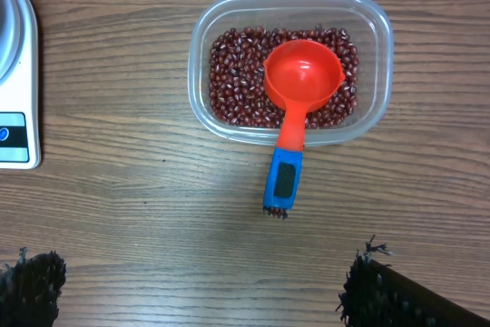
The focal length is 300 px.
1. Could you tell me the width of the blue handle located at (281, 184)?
23 millimeters
